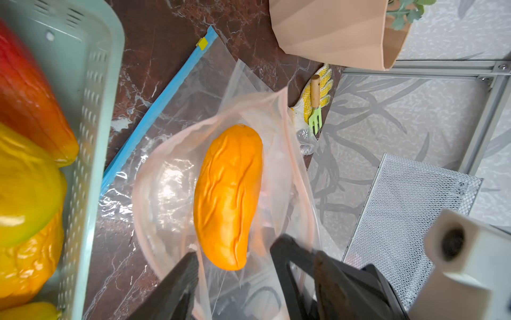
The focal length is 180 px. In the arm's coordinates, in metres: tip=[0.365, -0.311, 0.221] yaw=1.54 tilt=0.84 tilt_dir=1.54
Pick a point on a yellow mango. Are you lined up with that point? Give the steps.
Yellow mango: pixel (227, 188)
Going straight down, the gripper lands at: (129, 150)
Offset right in the image ≈ 0.036 m
Offset up in the image ≈ -0.006 m
Image right, in the arm's axes = (cos(yaw), sin(yaw)) = (cos(1.54), sin(1.54)) = (0.031, 1.000)
Image up, in the arm's axes = (-sin(yaw), cos(yaw)) = (-1.000, 0.031)
Move = offset right × image right + offset up × image up = 0.036 × (0.031, 1.000) + (-0.006) × (-1.000, 0.031) = (0.007, 0.036) m
Goal = tip + move = (0.365, -0.311) + (0.007, 0.036) = (0.372, -0.275) m
Distance to move = √(0.007² + 0.036²) = 0.037 m
Lined up (within 0.02 m)? 0.037 ≥ 0.02, so no
